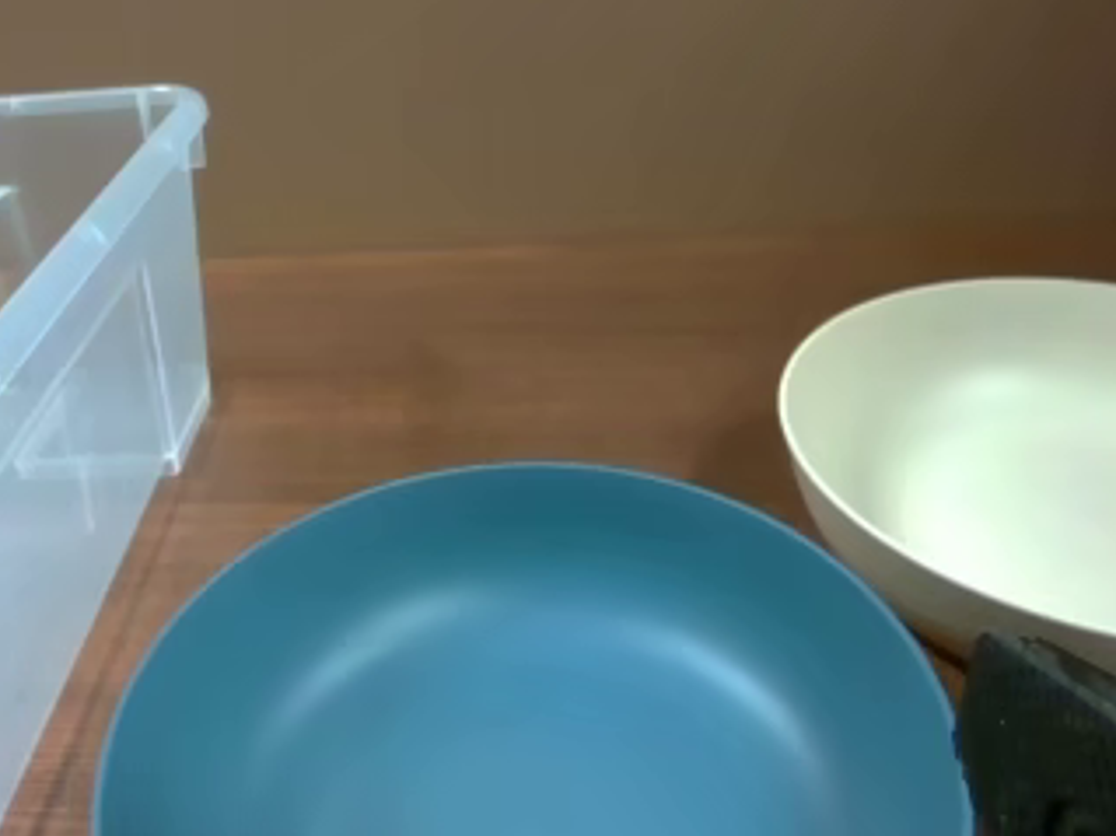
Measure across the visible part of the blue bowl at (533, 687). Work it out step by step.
Actual span ≈ 20.1 cm
Opposite edges: (134, 682), (935, 682)
Apparent span = 935 − 134 = 801 px
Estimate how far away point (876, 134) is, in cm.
60.0
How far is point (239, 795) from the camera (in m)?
0.297
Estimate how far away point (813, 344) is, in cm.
41.0
